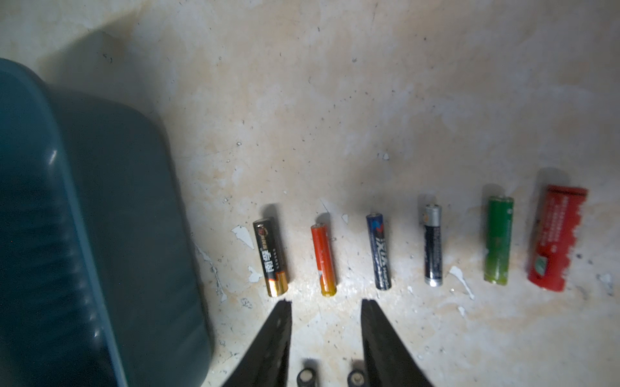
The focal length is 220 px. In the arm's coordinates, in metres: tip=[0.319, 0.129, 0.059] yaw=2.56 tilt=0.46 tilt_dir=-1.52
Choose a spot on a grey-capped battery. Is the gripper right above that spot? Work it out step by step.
Grey-capped battery: at (433, 265)
Spot straight below the gripper: (345, 265)
Error right in the image ≈ 0.050 m
Error up in the image ≈ 0.010 m
Image right, in the arm's axes = (cos(yaw), sin(yaw)) = (cos(2.56), sin(2.56)) = (-0.836, 0.549)
Image up, in the arm's axes = (-sin(yaw), cos(yaw)) = (-0.549, -0.836)
Move = error right × image right + error up × image up = 0.050 × (-0.836, 0.549) + 0.010 × (-0.549, -0.836) = (-0.047, 0.019) m
Target = tip + move = (0.319, 0.129) + (-0.047, 0.019) = (0.272, 0.148) m
Distance to move = √((-0.047)² + 0.019²) = 0.051 m
Lined up (within 0.02 m)? 0.051 ≥ 0.02, so no
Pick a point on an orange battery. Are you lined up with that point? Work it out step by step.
Orange battery: at (319, 229)
Spot straight below the gripper: (345, 265)
Error right in the image ≈ -0.015 m
Error up in the image ≈ 0.023 m
Image right, in the arm's axes = (cos(yaw), sin(yaw)) = (cos(2.56), sin(2.56)) = (-0.836, 0.549)
Image up, in the arm's axes = (-sin(yaw), cos(yaw)) = (-0.549, -0.836)
Move = error right × image right + error up × image up = -0.015 × (-0.836, 0.549) + 0.023 × (-0.549, -0.836) = (0.000, -0.027) m
Target = tip + move = (0.319, 0.129) + (0.000, -0.027) = (0.319, 0.102) m
Distance to move = √(0.000² + (-0.027)²) = 0.027 m
Lined up (within 0.02 m)? 0.027 ≥ 0.02, so no
